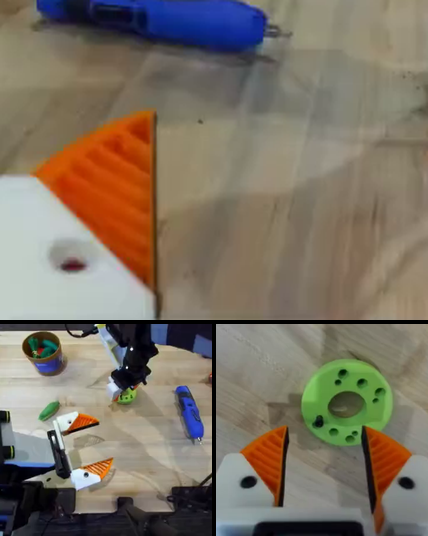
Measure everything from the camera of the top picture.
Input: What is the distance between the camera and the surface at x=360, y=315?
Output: About 34.7 cm from the camera.
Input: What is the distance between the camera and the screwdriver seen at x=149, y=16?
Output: About 51.0 cm from the camera.
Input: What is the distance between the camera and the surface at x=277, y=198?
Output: About 40.7 cm from the camera.
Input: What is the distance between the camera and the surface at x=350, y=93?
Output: About 50.8 cm from the camera.
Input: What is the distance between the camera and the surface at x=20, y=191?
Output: About 14.5 cm from the camera.
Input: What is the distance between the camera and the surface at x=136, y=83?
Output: About 48.4 cm from the camera.
